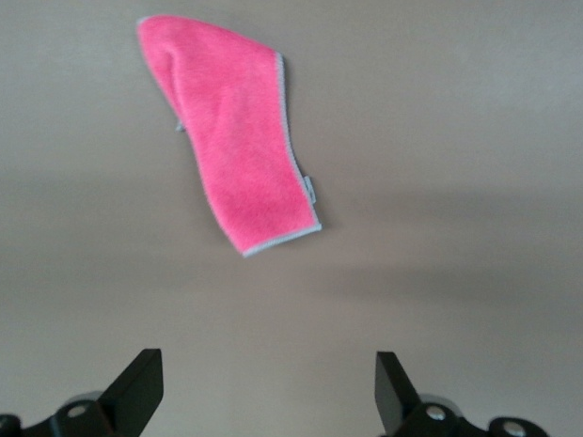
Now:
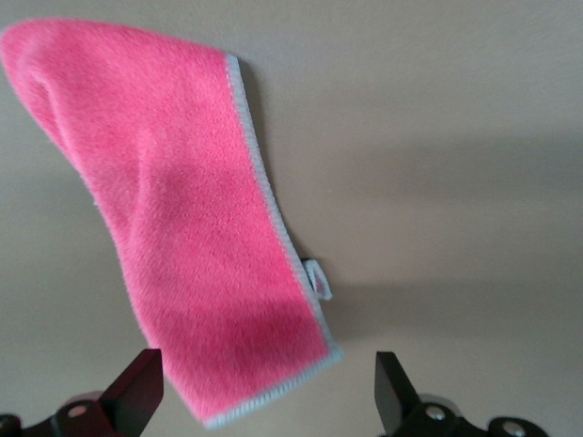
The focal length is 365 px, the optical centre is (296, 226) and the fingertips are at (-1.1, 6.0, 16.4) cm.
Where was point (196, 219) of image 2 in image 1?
[246, 142]
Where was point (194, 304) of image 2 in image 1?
[240, 190]
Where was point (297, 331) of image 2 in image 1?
[298, 210]
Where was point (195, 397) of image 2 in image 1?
[241, 236]
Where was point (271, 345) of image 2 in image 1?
[284, 214]
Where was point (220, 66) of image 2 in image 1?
[272, 57]
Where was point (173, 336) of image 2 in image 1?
[228, 206]
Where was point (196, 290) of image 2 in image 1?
[242, 183]
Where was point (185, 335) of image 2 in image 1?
[235, 206]
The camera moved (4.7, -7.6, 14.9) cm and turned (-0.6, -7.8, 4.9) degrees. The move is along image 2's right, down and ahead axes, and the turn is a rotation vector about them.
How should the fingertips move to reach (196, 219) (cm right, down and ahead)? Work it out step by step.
Same point in image 1: (246, 142)
Lens distortion: small
With the camera's turn undone = (246, 142) rotated by (0.6, 7.8, -4.9) degrees = (289, 141)
Parallax in x = 289 − 196 = 93 px
Pixels from centre = 289 − 296 = -7 px
Depth = (focal length × move right − pixels from centre × move ahead) ÷ parallax = (365 × 4.7 − (-7) × 14.9) ÷ 93 = (1715.5 − (-104.3)) ÷ 93 = 1819.8 ÷ 93 = 19.6 cm
Right of the camera = (x − centre x) × depth ÷ focal length = (196 − 296) × 19.6 ÷ 365 = -5.4 cm
Down from the camera = (y − centre y) × depth ÷ focal length = (219 − 226) × 19.6 ÷ 365 = -0.4 cm
Offset = (right, down, depth) − fingertips = (-5.4, -0.4, 19.6) − (-1.1, 6.0, 16.4) = (-4.3, -6.4, 3.2) cm
If I closed now, would that point be between the fingertips? no
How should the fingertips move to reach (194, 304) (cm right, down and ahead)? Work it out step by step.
Same point in image 1: (240, 190)
Lens distortion: small
With the camera's turn undone = (240, 190) rotated by (0.6, 7.8, -4.9) degrees = (287, 189)
Parallax in y = 189 − 304 = -115 px
Pixels from centre = 189 − 226 = -37 px
Depth = (focal length × move down − pixels from centre × move ahead) ÷ parallax = (365 × (-7.6) − (-37) × 14.9) ÷ (-115) = (-2774 − (-551.3)) ÷ (-115) = -2222.7 ÷ (-115) = 19.3 cm
Right of the camera = (x − centre x) × depth ÷ focal length = (194 − 296) × 19.3 ÷ 365 = -5.4 cm
Down from the camera = (y − centre y) × depth ÷ focal length = (304 − 226) × 19.3 ÷ 365 = 4.1 cm
Offset = (right, down, depth) − fingertips = (-5.4, 4.1, 19.3) − (-1.1, 6.0, 16.4) = (-4.3, -1.9, 2.9) cm
If I closed now, would that point be between the fingertips? no
